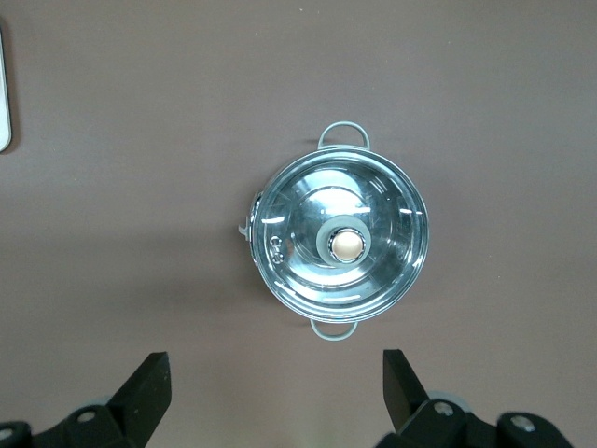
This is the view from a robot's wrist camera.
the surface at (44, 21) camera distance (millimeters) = 560
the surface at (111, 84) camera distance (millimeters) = 575
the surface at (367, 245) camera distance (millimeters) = 447
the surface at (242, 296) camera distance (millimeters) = 628
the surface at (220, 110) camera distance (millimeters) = 587
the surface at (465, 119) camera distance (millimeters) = 605
